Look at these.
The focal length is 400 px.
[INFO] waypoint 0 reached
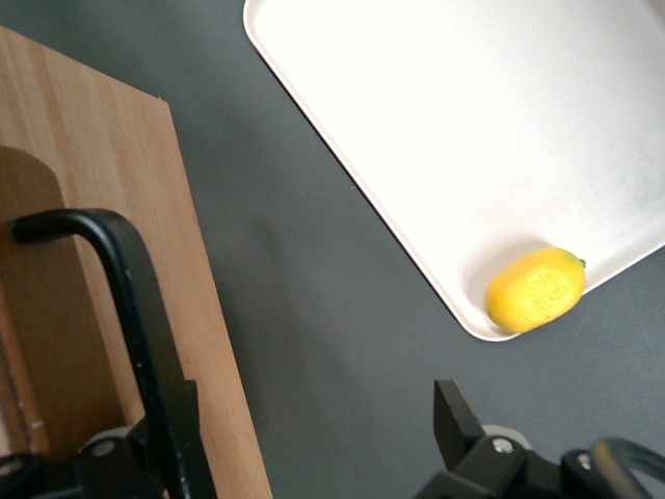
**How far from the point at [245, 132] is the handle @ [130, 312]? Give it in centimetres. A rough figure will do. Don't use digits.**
Thirty centimetres

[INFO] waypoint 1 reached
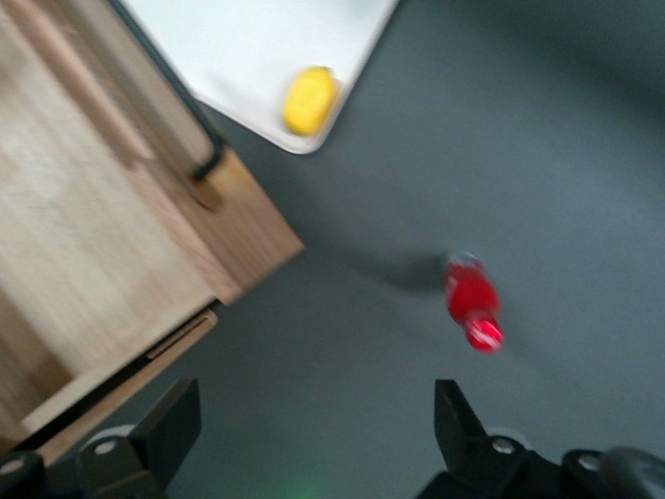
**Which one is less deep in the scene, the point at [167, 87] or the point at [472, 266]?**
The point at [167, 87]

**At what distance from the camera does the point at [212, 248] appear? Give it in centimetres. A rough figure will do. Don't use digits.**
Twenty-three centimetres

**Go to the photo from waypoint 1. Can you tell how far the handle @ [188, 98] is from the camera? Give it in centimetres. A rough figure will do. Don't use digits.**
Twenty-three centimetres

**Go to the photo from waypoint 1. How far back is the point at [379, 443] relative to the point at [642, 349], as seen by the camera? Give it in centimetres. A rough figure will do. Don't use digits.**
Ten centimetres

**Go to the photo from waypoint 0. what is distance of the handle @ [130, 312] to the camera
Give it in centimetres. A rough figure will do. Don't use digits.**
Ten centimetres

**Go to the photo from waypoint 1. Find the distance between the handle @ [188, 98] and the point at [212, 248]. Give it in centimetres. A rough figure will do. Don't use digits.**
Nine centimetres

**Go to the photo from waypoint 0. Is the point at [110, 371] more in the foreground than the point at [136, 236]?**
No

